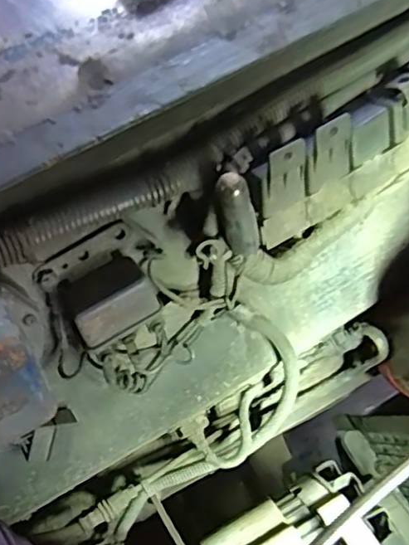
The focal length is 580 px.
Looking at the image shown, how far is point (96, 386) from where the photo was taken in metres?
0.377

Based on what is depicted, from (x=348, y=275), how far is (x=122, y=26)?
0.832 ft

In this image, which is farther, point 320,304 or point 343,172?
point 320,304

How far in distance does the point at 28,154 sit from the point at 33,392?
0.113m

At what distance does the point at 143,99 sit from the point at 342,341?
0.991 feet

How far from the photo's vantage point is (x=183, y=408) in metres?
0.432

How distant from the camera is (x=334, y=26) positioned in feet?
1.052

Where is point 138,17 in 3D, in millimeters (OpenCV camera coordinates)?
(-36, -136, 306)

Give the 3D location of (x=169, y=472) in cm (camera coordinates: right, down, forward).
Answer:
(-3.1, 17.3, 50.2)

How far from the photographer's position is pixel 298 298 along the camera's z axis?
17.36 inches

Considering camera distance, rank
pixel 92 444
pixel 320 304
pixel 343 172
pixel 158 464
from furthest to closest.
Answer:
1. pixel 158 464
2. pixel 320 304
3. pixel 92 444
4. pixel 343 172

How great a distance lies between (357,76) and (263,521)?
323 millimetres

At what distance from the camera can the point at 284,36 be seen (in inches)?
12.23

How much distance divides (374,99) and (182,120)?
0.375 ft

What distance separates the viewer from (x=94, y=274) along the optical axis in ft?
1.081

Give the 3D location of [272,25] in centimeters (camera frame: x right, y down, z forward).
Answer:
(3.5, -13.0, 31.3)

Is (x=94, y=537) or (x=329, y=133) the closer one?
(x=329, y=133)

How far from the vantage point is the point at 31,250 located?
0.276 metres

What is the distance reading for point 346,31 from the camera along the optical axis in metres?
0.331

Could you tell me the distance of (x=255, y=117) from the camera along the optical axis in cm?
31.7

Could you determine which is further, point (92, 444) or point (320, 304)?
point (320, 304)

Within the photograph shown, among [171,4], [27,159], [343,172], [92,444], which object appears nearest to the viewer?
[27,159]

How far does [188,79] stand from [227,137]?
3.7 cm
